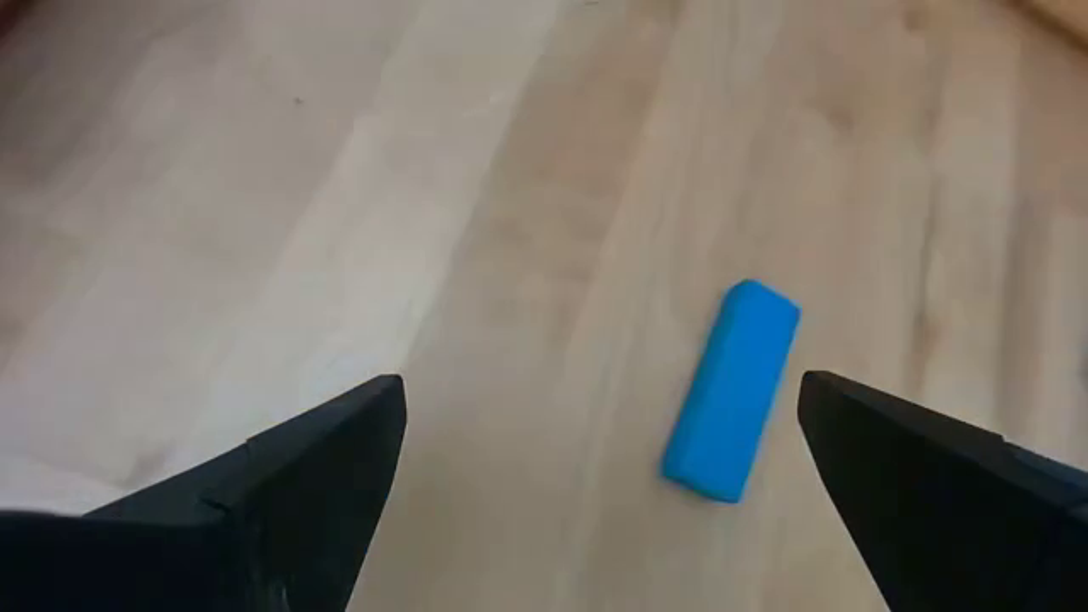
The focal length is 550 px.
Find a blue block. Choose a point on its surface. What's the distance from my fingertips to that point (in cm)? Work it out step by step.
Where the fingertips would meet: pixel (599, 407), depth: about 11.0 cm
Blue block: pixel (735, 385), depth: about 18.4 cm
Ahead = object depth - fingertip depth = 18.4 - 11.0 = 7.4 cm
Right of the fingertips: about 5.3 cm
Down from the fingertips: about 0.6 cm
Total distance = sqrt(ahead^2 + right^2 + down^2) = sqrt(7.4^2 + 5.3^2 + 0.6^2) = 9.1 cm
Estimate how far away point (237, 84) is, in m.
0.174
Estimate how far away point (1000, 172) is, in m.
0.270
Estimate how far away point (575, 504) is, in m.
0.175
